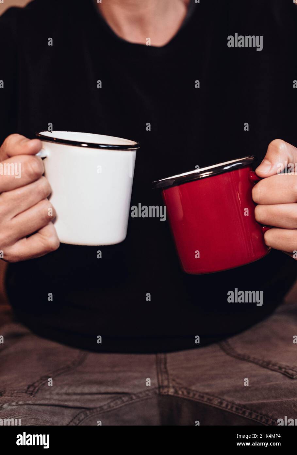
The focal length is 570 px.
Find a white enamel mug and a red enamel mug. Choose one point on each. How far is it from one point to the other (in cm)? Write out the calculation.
White enamel mug: pixel (89, 185), depth: about 43.7 cm
Red enamel mug: pixel (214, 216), depth: about 44.9 cm
Difference across the image: about 10.1 cm
Depth difference = 44.9 - 43.7 = 1.2 cm
Straight-line distance = sqrt(difference across the image^2 + depth difference^2) = sqrt(10.1^2 + 1.2^2) = 10.2 cm
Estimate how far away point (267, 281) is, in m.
0.593
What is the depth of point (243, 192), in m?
0.449
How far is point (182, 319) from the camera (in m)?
0.565
